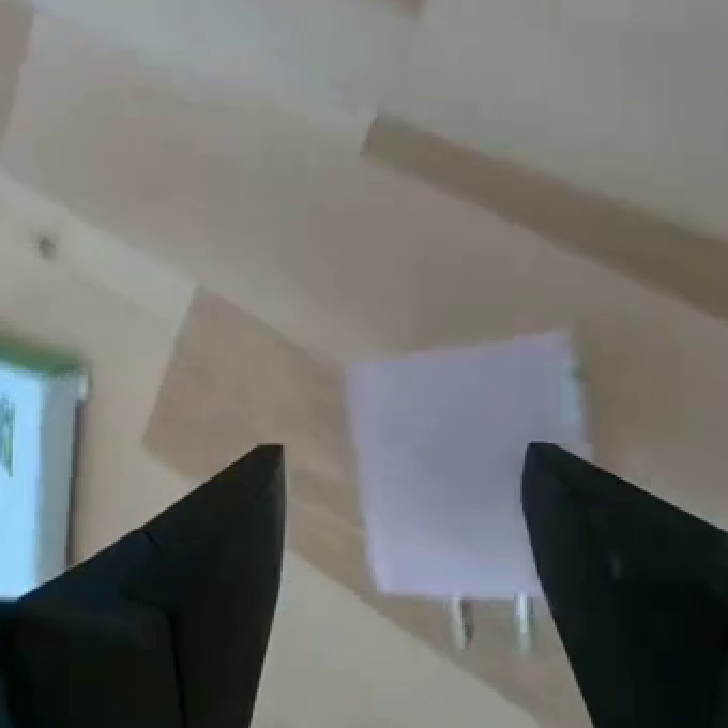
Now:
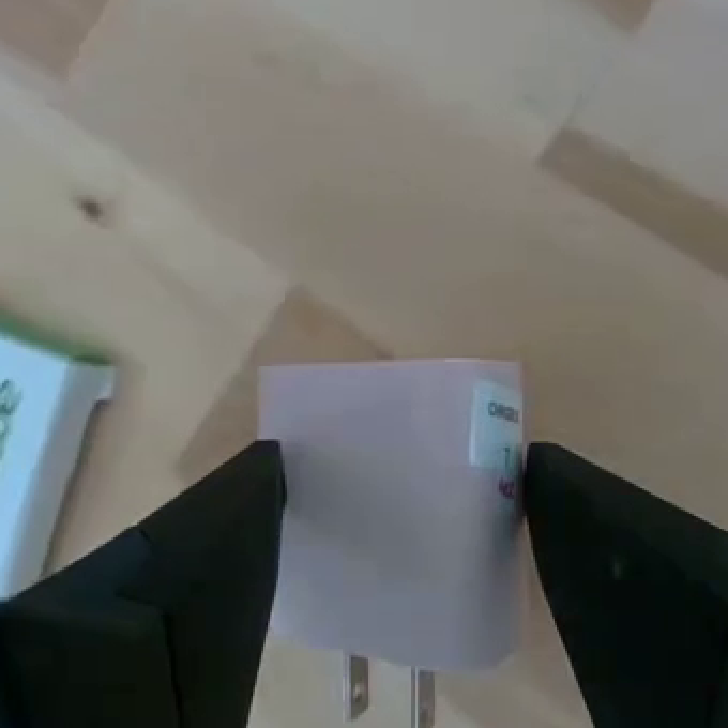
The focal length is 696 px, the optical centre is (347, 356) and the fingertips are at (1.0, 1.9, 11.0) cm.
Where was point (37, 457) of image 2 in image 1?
[36, 453]
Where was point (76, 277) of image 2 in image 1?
[44, 302]
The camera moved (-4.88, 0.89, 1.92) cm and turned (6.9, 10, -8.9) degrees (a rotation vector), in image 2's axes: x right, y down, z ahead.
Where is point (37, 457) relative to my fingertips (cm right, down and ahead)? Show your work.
Match in image 1: (36, 453)
Lens distortion: small
Corrected for the turn = (36, 453) rotated by (-6.9, -10, 8.9) degrees = (-153, 489)
Shift in x = -153 - 37 = -190 px
Pixels from centre = -153 - 347 = -500 px
Depth = (focal length · move right - pixels from centre · move ahead) / shift = (696 · (-4.88) - (-500) · 1.92) / (-190) = (-3396.48 - (-960)) / (-190) = -2436.48 / (-190) = 12.8 cm
Right of the camera = (x - centre x) · depth / focal length = (37 - 347) · 12.8 / 696 = -5.7 cm
Down from the camera = (y - centre y) · depth / focal length = (457 - 356) · 12.8 / 696 = 1.9 cm
From the fingertips = (right, down, depth) - fingertips = (-5.7, 1.9, 12.8) - (1.0, 1.9, 11.0) = (-6.7, 0.0, 1.8) cm
If I closed now, would that point be between the fingertips? no
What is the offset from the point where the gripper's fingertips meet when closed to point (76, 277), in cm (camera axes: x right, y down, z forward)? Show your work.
Match in image 1: (44, 302)
Lens distortion: small
Corrected for the turn = (44, 302) rotated by (-6.9, -10, 8.9) degrees = (-104, 324)
Shift in x = -104 - 76 = -180 px
Pixels from centre = -104 - 347 = -451 px
Depth = (focal length · move right - pixels from centre · move ahead) / shift = (696 · (-4.88) - (-451) · 1.92) / (-180) = (-3396.48 - (-865.92)) / (-180) = -2530.56 / (-180) = 14.1 cm
Right of the camera = (x - centre x) · depth / focal length = (76 - 347) · 14.1 / 696 = -5.5 cm
Down from the camera = (y - centre y) · depth / focal length = (277 - 356) · 14.1 / 696 = -1.6 cm
From the fingertips = (right, down, depth) - fingertips = (-5.5, -1.6, 14.1) - (1.0, 1.9, 11.0) = (-6.5, -3.5, 3.1) cm
If I closed now, would that point be between the fingertips? no
